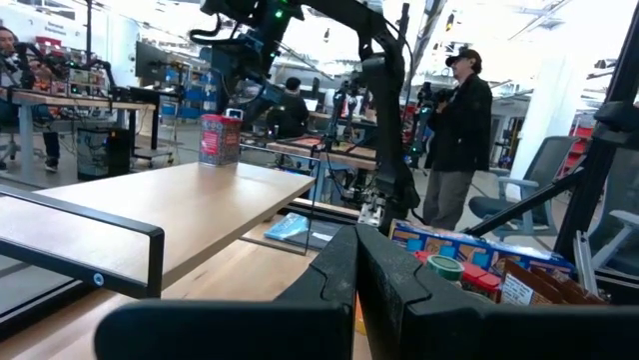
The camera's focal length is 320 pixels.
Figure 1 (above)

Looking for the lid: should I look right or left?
right
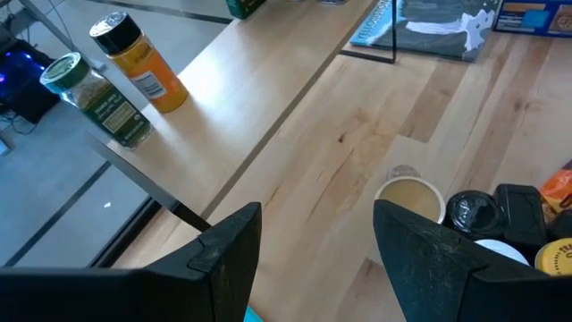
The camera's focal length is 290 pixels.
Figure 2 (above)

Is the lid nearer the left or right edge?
left
